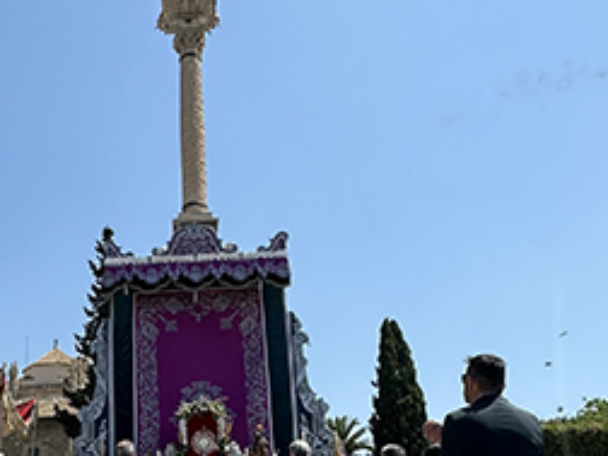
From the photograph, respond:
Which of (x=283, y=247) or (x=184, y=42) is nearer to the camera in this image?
(x=283, y=247)

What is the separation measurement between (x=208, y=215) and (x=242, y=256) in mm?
2813

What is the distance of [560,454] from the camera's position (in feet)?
38.7

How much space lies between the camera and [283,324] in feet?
62.3

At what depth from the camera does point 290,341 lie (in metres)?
18.7

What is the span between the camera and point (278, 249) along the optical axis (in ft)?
63.8

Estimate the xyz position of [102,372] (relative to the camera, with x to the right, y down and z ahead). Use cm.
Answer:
(-436, 315, 1830)

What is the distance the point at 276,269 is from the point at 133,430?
15.3ft

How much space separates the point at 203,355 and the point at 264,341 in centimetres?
141

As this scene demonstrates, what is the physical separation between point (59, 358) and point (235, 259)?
3376cm

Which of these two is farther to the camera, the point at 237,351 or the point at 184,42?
the point at 184,42

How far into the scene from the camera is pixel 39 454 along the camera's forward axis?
4183cm

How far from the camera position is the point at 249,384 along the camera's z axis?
18.8 meters

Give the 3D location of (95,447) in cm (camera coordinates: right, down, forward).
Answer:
(-439, 465, 1773)

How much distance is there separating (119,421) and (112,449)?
2.08 ft

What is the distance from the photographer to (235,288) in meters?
19.3

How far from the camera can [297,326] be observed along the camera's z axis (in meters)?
19.0

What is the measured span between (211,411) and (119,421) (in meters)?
1.99

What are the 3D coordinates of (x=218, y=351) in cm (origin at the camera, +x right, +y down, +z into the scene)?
(-192, 274, 1919)

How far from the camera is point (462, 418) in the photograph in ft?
16.4
